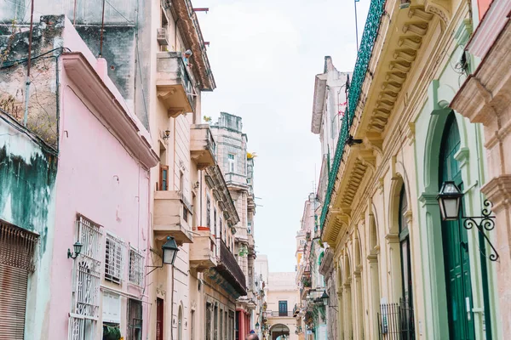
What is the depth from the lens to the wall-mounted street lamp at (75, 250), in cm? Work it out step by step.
Opposite edges: (82, 243), (67, 258)
True size across the line of sight ≈ 26.4 cm
Apparent size = √((82 − 67)² + (258 − 243)²) = 21 px
Focal length ≈ 720 px
Depth = focal length × true size ÷ apparent size = 720 × 26.4 ÷ 21 = 905.1 cm
